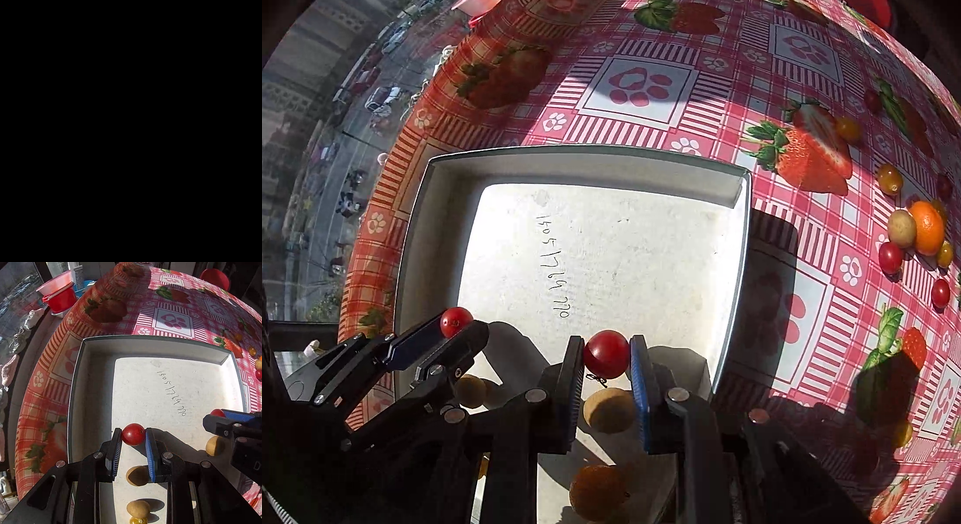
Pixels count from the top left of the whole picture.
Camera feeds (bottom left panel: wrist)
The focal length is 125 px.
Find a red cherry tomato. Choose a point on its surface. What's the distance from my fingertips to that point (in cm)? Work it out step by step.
Where the fingertips would meet: at (133, 431), depth ≈ 13.1 cm
Red cherry tomato: at (133, 434), depth ≈ 10.8 cm
Ahead = object depth - fingertip depth = 10.8 - 13.1 = -2.3 cm
Right of the fingertips ≈ 0.0 cm
Down from the fingertips ≈ -0.3 cm
Total distance = sqrt(ahead^2 + right^2 + down^2) = sqrt((-2.3)^2 + 0.0^2 + (-0.3)^2) = 2.3 cm
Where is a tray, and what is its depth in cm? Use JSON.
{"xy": [92, 391], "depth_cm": 14.9}
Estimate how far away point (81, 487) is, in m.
0.049
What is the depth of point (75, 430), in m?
0.118
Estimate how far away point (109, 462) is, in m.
0.074
